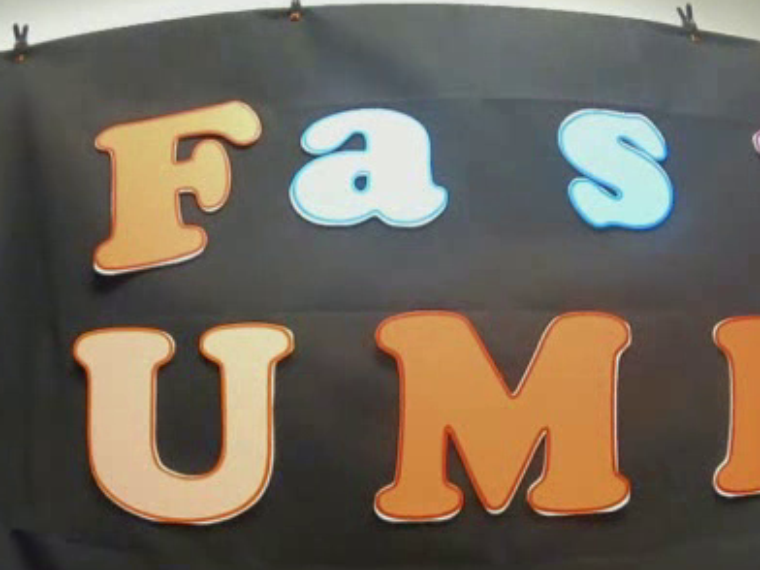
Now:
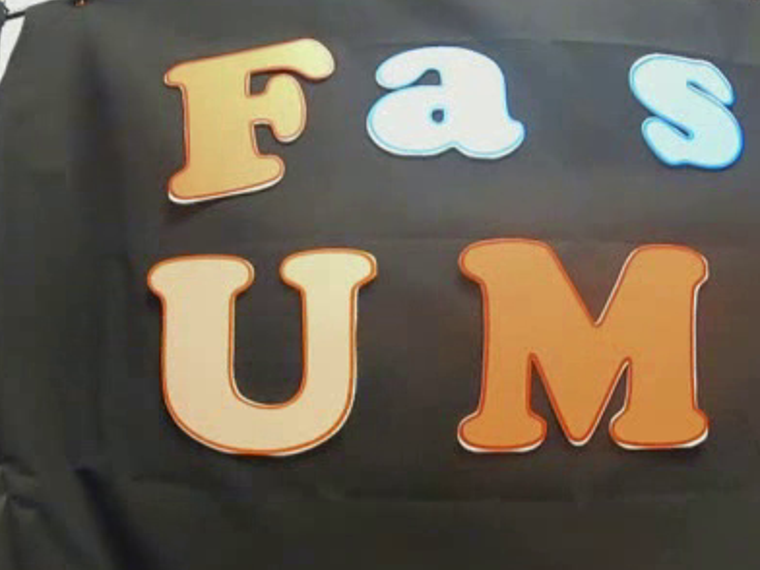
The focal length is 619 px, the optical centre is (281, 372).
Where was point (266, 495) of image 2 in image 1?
[190, 560]
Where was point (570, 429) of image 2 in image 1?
[487, 498]
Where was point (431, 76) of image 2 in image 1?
[356, 140]
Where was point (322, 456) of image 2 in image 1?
[243, 525]
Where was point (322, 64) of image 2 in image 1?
[249, 129]
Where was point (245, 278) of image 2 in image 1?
[166, 351]
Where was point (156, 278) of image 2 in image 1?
[80, 349]
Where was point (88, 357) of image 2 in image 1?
[17, 421]
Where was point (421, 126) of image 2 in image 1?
[344, 194]
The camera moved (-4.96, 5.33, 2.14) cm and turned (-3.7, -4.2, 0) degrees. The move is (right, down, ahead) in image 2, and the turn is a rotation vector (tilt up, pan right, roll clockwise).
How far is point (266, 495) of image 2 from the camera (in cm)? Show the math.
In image 1: (190, 560)
Lens distortion: too large to triangulate
Estimated depth ≈ 84.2 cm
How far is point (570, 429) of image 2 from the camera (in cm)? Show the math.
In image 1: (487, 498)
Lens distortion: too large to triangulate
Estimated depth ≈ 75.6 cm
